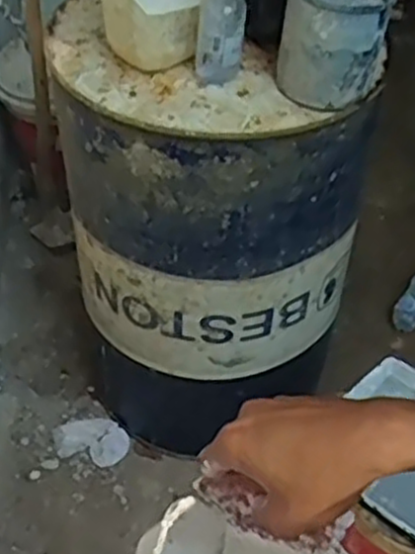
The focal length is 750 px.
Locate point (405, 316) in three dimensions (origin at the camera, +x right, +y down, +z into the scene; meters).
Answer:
(0.566, 0.112, 2.133)

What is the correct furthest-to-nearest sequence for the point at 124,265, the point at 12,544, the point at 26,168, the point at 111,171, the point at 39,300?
1. the point at 26,168
2. the point at 39,300
3. the point at 12,544
4. the point at 124,265
5. the point at 111,171

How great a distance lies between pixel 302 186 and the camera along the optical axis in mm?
1235

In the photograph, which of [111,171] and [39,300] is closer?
[111,171]

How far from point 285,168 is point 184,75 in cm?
22.6

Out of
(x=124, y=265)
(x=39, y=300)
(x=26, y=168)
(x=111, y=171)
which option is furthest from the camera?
(x=26, y=168)

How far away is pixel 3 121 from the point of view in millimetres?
2463

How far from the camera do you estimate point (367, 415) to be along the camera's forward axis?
39.3 centimetres

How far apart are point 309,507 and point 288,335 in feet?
3.65

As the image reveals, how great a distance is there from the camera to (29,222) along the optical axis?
2.53 m

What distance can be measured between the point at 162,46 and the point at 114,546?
1.07 meters

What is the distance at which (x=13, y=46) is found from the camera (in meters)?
2.46

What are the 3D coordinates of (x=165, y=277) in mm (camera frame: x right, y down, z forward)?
(-76, 2, 1374)

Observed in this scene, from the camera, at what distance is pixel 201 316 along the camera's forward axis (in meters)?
1.42

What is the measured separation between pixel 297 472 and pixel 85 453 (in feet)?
4.86

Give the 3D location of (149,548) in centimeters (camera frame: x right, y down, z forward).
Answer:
(-3.7, 17.3, 47.2)

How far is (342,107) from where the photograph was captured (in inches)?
46.10

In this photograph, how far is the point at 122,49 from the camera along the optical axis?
1246 mm

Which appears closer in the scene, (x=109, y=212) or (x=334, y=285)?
(x=109, y=212)

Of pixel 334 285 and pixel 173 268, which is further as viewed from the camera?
pixel 334 285

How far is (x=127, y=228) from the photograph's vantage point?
51.05 inches

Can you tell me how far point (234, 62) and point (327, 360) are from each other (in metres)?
1.03

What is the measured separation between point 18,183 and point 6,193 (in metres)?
0.10
